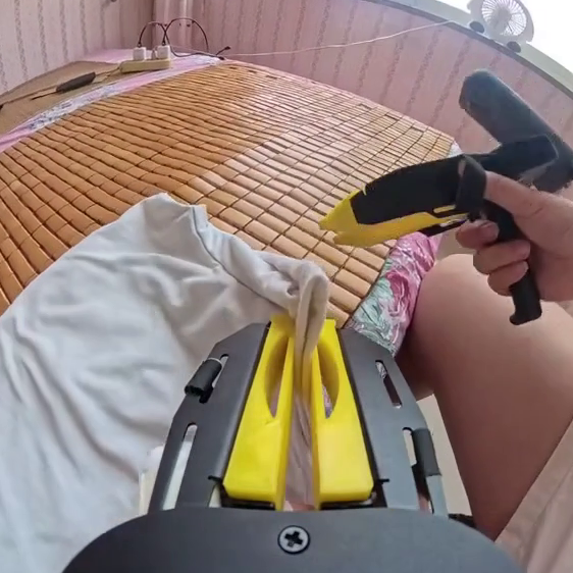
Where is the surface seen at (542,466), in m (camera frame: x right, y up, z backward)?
(0.193, -0.131, -0.133)

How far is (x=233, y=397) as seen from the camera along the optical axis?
7.9 centimetres

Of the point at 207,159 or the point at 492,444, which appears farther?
the point at 207,159

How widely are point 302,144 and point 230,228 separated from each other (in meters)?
0.26

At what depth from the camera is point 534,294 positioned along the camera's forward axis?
151mm

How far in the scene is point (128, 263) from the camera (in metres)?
0.25

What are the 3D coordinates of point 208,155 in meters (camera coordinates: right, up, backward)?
(-0.126, 0.211, -0.430)

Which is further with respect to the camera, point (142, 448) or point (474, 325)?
point (474, 325)

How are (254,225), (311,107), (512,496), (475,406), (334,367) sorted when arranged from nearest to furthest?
(334,367) → (512,496) → (475,406) → (254,225) → (311,107)

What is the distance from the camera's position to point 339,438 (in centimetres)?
6.8

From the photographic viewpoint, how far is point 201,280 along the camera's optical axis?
239 millimetres

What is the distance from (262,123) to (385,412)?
23.24 inches

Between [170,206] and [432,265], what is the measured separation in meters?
0.36

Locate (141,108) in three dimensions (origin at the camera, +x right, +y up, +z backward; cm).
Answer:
(-33.9, 41.7, -55.3)

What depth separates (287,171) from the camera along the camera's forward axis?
1.395 ft

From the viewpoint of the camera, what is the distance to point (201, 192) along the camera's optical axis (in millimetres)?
368

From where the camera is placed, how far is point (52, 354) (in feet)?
0.65

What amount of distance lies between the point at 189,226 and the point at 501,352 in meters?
0.31

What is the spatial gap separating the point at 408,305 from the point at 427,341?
0.05 metres

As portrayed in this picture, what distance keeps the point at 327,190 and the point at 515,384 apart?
0.34 meters

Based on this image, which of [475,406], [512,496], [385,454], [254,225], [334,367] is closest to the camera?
[385,454]

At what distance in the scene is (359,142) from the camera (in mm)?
536

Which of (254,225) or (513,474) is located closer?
(513,474)
